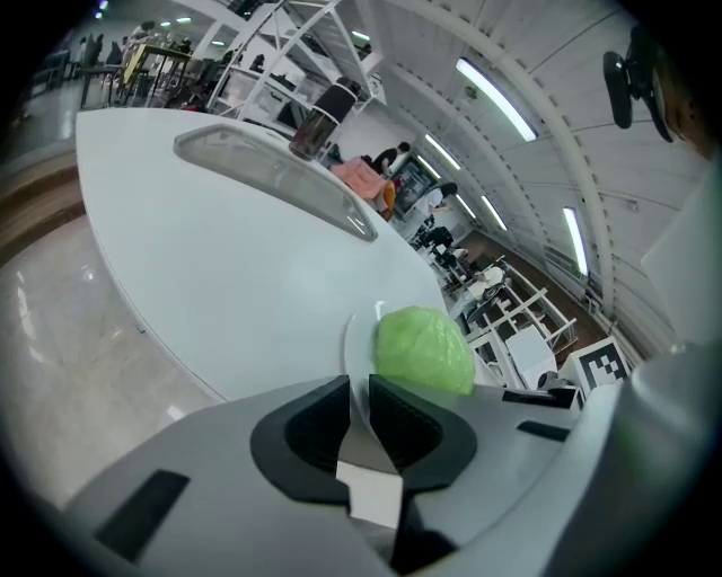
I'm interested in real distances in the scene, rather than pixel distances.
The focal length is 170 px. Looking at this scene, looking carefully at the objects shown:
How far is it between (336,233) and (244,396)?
0.22 metres

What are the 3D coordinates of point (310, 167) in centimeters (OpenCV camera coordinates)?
(-12.6, -31.6, 37.2)

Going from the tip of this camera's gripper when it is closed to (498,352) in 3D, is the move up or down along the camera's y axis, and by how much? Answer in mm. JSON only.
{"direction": "down", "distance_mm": 334}

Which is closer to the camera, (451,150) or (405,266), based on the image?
(405,266)

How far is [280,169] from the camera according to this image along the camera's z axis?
0.25 metres

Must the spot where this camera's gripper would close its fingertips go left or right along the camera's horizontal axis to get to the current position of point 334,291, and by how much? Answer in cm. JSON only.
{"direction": "left", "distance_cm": 3.2}

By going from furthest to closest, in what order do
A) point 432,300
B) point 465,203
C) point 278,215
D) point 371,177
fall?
point 465,203 > point 371,177 > point 432,300 > point 278,215

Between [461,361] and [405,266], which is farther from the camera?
[405,266]

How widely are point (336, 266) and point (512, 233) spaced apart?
5859 mm

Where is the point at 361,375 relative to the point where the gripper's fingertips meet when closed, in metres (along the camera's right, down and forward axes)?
(-0.007, 0.012, 0.013)

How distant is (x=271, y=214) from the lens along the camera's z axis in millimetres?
165

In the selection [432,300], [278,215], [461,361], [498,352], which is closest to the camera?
[461,361]

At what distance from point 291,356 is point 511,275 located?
533.0cm

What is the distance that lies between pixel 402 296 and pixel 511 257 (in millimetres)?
5604

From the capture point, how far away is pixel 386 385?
0.297 ft

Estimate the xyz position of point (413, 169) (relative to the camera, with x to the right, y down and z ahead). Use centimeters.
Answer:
(168.1, -382.2, 459.3)

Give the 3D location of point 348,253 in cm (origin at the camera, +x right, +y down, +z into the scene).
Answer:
(-1.6, -5.1, 22.8)

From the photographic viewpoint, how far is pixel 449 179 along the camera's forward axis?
4.48 meters

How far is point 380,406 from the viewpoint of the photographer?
90 millimetres

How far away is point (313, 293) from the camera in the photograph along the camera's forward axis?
0.14m

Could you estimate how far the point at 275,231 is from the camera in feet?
0.51

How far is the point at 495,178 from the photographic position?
2.85m

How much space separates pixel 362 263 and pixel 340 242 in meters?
0.04

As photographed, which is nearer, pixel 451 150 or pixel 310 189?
pixel 310 189

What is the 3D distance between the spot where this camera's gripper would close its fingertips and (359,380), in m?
0.02

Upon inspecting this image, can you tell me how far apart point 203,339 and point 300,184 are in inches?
11.35

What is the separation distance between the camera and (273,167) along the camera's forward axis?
23.8 centimetres
